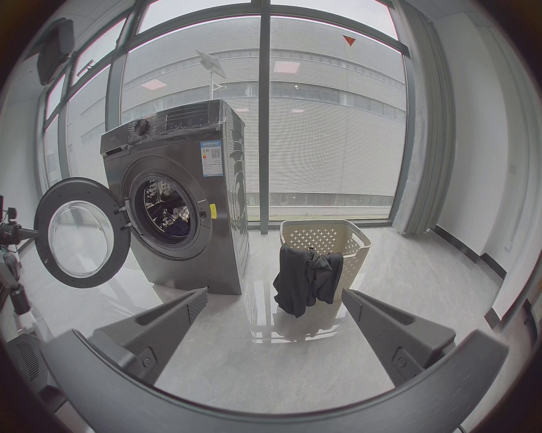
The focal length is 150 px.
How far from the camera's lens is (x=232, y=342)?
1.550ft

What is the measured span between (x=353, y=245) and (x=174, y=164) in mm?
831

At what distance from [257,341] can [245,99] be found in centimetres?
145.1

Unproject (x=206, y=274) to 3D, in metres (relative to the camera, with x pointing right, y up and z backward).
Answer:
(-0.299, -0.271, -0.615)

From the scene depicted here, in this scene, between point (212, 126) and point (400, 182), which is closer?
point (212, 126)

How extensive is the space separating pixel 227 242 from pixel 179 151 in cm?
35.9

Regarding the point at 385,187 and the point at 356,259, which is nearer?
the point at 356,259

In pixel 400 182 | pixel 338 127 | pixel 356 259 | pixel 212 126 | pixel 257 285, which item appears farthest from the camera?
pixel 400 182

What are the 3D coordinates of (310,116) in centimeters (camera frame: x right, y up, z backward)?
(30.8, 78.6, -100.7)

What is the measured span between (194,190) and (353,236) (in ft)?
2.385

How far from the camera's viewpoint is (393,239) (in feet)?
3.748

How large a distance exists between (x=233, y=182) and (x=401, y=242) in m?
1.515

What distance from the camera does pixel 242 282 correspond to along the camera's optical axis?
2.258 ft

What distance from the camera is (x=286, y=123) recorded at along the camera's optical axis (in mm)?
1026

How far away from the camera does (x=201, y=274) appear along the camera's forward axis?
0.618 m

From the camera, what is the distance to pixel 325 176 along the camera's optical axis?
4.005 feet

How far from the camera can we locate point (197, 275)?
0.622 metres

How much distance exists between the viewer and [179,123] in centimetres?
35.6

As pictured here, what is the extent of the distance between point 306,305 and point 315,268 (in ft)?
0.646

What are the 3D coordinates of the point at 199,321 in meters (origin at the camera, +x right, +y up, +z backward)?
(-0.334, -0.487, -0.540)

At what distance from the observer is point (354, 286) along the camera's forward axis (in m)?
0.726

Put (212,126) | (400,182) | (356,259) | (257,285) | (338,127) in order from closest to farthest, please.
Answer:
(212,126), (356,259), (257,285), (338,127), (400,182)

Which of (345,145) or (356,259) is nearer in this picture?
(356,259)
